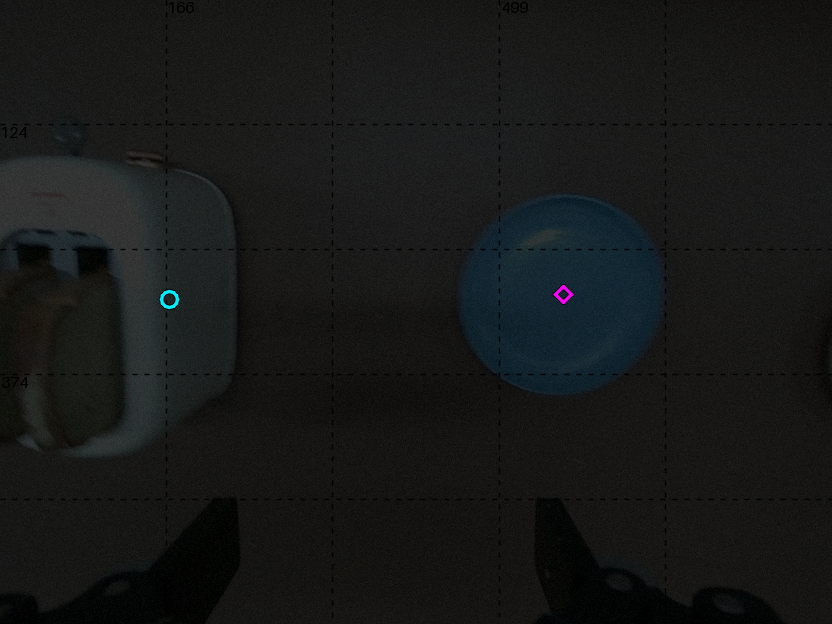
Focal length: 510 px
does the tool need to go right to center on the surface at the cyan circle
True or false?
False
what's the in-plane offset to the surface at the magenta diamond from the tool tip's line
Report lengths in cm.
15.5 cm to the right; 5.5 cm up
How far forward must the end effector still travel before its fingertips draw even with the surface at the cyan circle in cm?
21.9 cm
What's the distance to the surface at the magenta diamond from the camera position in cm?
51.1 cm
